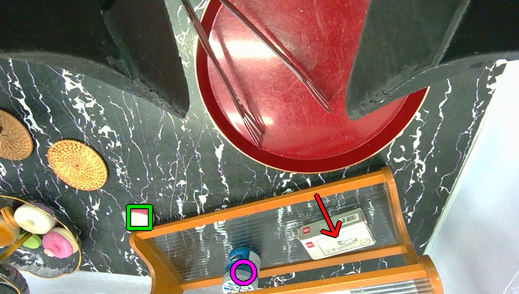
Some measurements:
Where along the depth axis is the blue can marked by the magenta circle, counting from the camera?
~0.466 metres
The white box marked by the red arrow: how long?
~0.111 metres
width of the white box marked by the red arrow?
~0.061 metres
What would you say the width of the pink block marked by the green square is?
~0.059 metres
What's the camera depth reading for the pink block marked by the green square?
~0.495 metres
